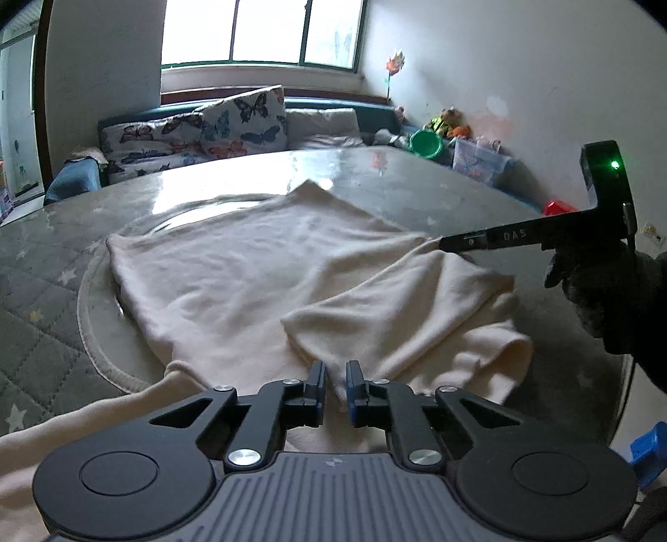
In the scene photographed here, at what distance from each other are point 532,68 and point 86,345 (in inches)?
95.74

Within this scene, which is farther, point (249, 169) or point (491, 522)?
point (249, 169)

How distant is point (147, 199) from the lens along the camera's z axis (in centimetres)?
36.6

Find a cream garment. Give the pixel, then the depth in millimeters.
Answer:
[259, 267], 264 millimeters

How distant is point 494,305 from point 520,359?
0.055m

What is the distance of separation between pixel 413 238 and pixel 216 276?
19.7 cm

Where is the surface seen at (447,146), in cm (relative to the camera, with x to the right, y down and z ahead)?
(79.2, -105.6, 192.8)

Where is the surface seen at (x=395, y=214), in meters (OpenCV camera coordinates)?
(0.077, -0.106, 0.395)

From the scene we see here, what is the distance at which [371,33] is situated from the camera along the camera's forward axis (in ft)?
7.321

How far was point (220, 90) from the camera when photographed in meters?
1.713

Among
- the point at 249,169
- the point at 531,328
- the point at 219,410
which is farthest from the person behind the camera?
the point at 249,169

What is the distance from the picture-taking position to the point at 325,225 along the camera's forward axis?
34.0 centimetres

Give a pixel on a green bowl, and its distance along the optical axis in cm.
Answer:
(425, 144), 201.2 cm

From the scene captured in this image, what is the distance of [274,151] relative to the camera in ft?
5.588

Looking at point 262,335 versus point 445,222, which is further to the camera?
point 445,222

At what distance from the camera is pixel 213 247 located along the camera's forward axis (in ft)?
0.923

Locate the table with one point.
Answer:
(50, 267)

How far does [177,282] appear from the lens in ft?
0.765

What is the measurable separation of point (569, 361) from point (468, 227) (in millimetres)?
247

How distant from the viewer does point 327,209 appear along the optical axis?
378 millimetres
